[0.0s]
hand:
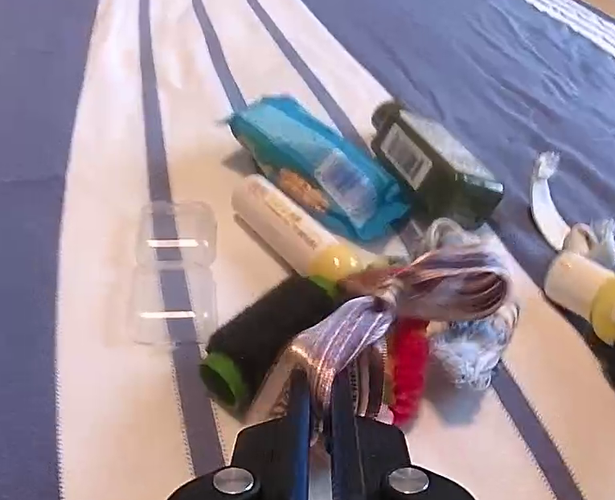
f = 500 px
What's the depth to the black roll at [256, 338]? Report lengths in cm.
15.0 centimeters from the camera.
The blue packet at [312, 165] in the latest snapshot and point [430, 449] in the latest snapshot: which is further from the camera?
The farther one is the blue packet at [312, 165] in the latest snapshot.
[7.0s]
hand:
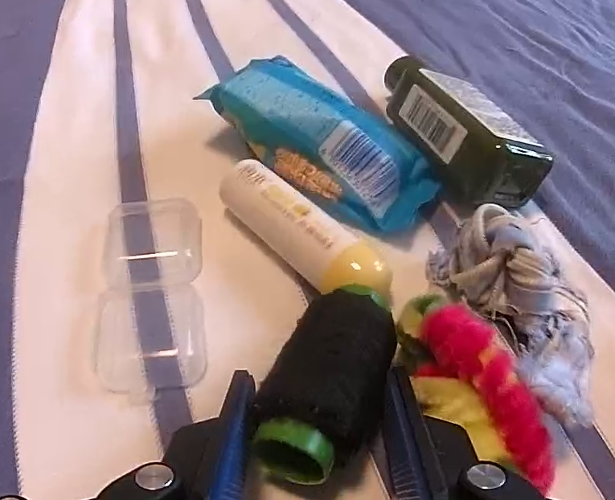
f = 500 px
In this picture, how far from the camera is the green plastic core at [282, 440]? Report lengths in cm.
Its depth is about 9.9 centimeters.
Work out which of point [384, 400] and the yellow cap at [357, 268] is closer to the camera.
Point [384, 400] is closer to the camera.
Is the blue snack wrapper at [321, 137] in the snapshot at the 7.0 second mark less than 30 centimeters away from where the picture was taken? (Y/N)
Y
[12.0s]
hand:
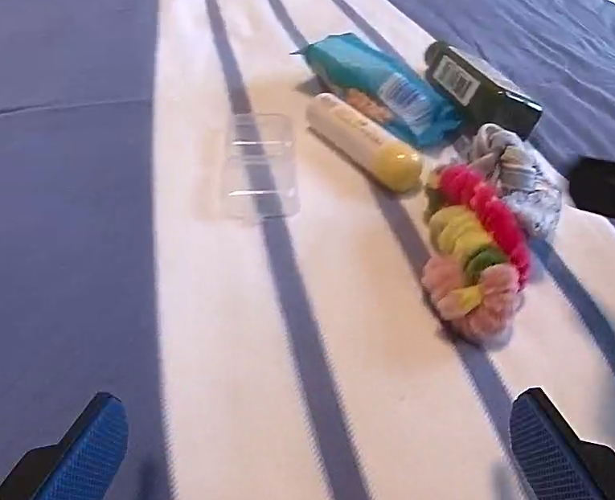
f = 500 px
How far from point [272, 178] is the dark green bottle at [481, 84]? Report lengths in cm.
Roughly 11.9 centimeters.
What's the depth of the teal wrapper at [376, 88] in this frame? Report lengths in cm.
It's roughly 24.6 centimeters from the lens.
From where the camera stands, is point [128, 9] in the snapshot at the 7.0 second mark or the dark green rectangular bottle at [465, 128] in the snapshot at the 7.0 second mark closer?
That would be the dark green rectangular bottle at [465, 128] in the snapshot at the 7.0 second mark.
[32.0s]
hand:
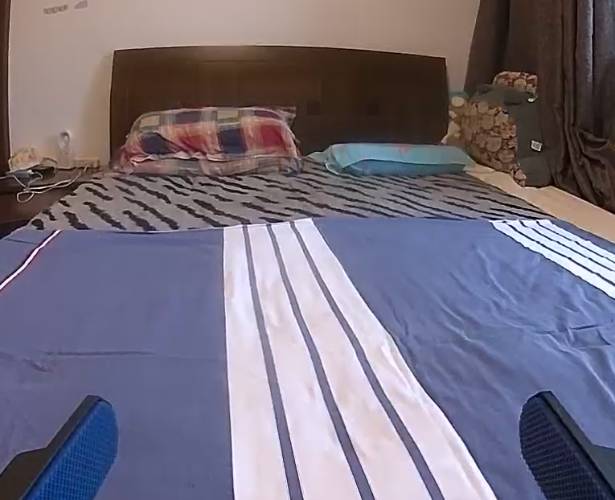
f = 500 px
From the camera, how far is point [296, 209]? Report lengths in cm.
127.7 centimeters.
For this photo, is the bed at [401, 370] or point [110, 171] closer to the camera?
The bed at [401, 370] is nearer the lens.
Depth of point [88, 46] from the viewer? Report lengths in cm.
It's 193.6 centimeters away.
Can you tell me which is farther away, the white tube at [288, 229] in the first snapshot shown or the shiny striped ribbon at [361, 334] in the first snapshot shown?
My answer is the white tube.
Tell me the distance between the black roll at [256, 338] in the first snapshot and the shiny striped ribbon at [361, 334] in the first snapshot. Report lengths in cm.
Looks like 3.6 centimeters.
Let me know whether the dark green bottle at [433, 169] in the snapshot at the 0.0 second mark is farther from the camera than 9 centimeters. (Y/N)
Y
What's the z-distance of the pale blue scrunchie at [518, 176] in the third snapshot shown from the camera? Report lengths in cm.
Maybe 18.4 centimeters.
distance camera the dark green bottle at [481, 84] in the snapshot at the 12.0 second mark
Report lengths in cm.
Depth: 23.4 centimeters.
